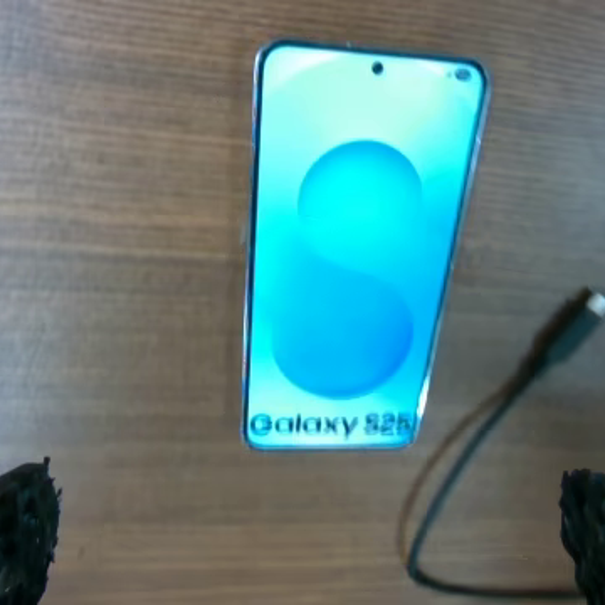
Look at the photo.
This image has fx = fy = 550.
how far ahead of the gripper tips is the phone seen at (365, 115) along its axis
Measured along the approach axis, the fingertips are short of the phone seen at (365, 115) by 10.4 centimetres.
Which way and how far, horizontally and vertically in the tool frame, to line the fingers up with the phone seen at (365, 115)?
In the end effector's frame, pointing the fingers straight at the phone seen at (365, 115) calls for a shift of 1.4 centimetres right and 5.1 centimetres up.
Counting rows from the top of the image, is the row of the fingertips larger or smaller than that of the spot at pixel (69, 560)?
The row number is smaller for the fingertips.
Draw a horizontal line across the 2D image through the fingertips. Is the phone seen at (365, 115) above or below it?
The phone seen at (365, 115) appears above the fingertips in the 2D image.
